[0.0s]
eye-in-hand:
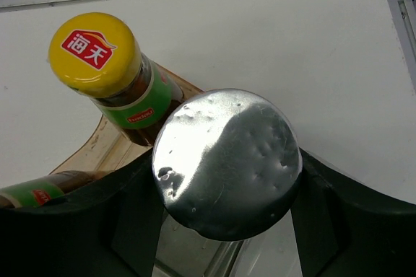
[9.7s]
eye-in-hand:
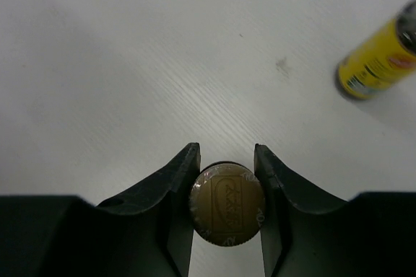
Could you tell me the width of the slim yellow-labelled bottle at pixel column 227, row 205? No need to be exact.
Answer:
3 cm
